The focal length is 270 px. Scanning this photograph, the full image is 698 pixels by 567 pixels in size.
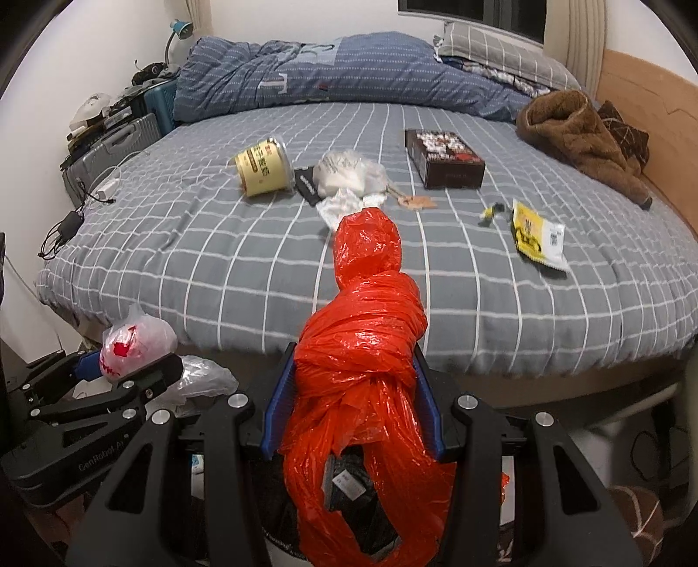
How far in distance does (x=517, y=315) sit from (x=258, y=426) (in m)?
0.240

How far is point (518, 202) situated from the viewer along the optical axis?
344 mm

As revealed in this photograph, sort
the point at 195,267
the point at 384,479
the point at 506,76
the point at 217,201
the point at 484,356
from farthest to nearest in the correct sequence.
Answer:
1. the point at 506,76
2. the point at 217,201
3. the point at 195,267
4. the point at 484,356
5. the point at 384,479

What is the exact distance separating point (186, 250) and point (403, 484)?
1.024ft

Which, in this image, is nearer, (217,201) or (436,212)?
(436,212)

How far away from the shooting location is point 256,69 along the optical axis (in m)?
0.760

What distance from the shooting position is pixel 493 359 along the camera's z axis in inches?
8.83

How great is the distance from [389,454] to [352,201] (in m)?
0.229

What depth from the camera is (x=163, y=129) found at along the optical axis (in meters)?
0.813

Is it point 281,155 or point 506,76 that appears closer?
point 281,155

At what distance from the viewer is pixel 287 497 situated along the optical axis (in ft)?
1.310

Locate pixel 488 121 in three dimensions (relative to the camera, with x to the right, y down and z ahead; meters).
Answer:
(0.468, -0.571, 0.733)

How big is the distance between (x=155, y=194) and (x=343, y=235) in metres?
0.461

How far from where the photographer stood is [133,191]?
0.412 metres

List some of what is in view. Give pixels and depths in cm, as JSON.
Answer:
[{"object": "bin", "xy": [349, 488], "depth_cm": 45.2}, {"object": "yellow wrapper", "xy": [538, 233], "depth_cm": 28.8}, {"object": "knotted orange plastic bag", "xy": [361, 349], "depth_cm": 8.9}]

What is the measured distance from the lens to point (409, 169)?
0.392 m

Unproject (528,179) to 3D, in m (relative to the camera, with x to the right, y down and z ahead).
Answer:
(0.323, -0.197, 0.401)

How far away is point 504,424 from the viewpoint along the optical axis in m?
0.064
